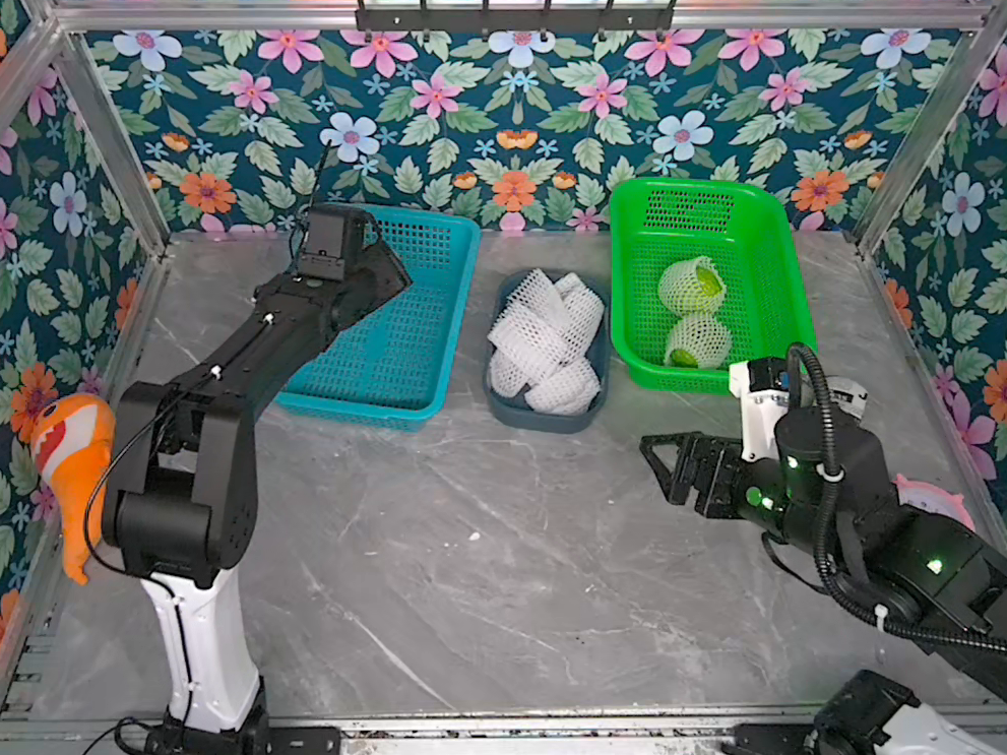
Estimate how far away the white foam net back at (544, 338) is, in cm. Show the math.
True size ≈ 19.9 cm
Edge pixels: (542, 406), (546, 270)
Apparent size = √((546 − 542)² + (406 − 270)²) = 136 px
Focal length ≈ 740 px
Distance from the camera = focal length × true size ÷ apparent size = 740 × 19.9 ÷ 136 = 108.3 cm
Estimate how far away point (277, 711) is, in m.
0.797
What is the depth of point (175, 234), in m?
1.247
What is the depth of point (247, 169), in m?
1.151
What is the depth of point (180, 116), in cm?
107.7
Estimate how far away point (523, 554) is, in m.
0.898
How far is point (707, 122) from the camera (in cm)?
110.0
